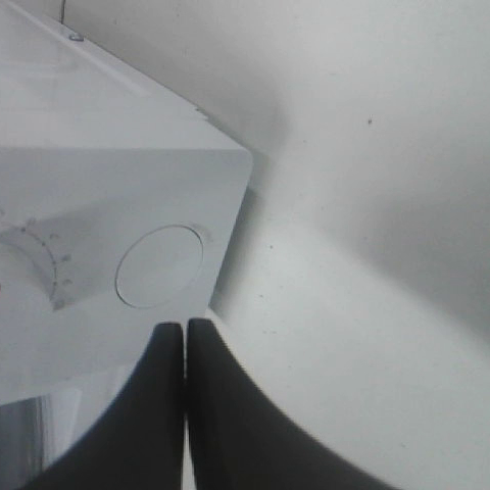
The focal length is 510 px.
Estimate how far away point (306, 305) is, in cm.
18.2
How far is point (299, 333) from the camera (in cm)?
18.5
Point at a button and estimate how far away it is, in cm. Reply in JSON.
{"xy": [159, 265], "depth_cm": 17.8}
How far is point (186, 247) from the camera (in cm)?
18.1
